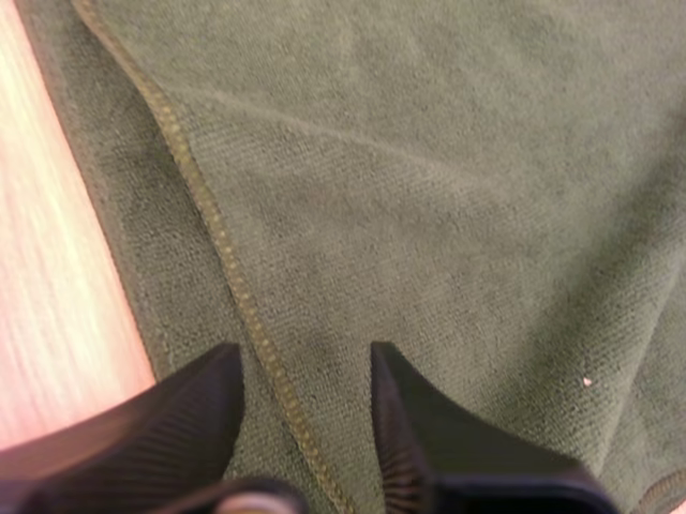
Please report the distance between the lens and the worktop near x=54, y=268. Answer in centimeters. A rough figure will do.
That's 13 centimeters.
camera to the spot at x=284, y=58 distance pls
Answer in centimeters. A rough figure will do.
It's about 17 centimeters away.
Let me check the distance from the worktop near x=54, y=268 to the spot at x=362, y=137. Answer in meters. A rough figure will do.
Best guess: 0.12 meters.
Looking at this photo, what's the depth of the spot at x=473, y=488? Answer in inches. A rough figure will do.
The camera is 2 inches from the spot at x=473, y=488.
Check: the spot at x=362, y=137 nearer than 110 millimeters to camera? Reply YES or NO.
NO
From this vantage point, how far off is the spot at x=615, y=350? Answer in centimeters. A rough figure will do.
Approximately 17 centimeters.
